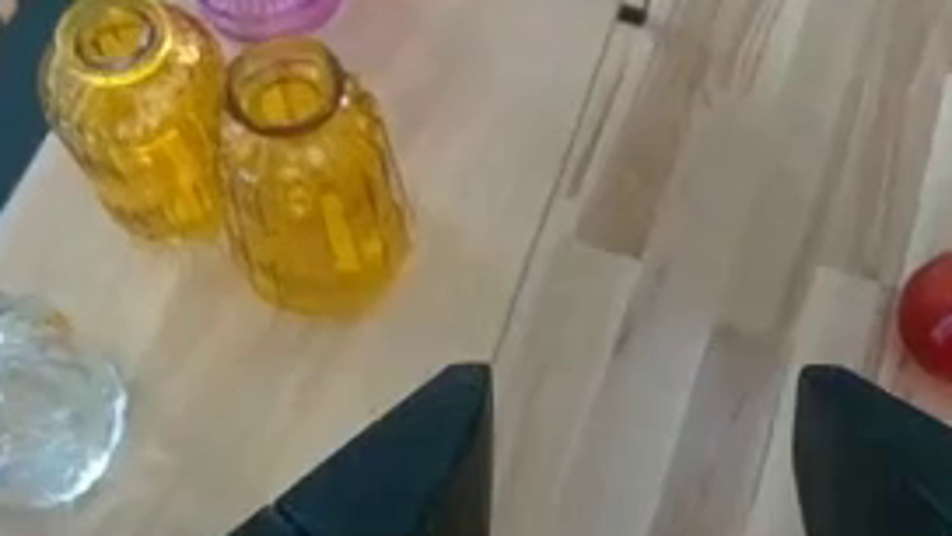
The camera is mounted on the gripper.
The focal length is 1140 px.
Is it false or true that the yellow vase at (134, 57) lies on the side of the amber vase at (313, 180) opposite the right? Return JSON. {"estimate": "true"}
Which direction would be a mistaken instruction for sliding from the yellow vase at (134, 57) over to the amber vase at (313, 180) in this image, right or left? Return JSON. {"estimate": "left"}
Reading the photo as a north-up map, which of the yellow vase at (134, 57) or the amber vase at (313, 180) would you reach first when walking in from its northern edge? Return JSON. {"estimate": "the yellow vase"}
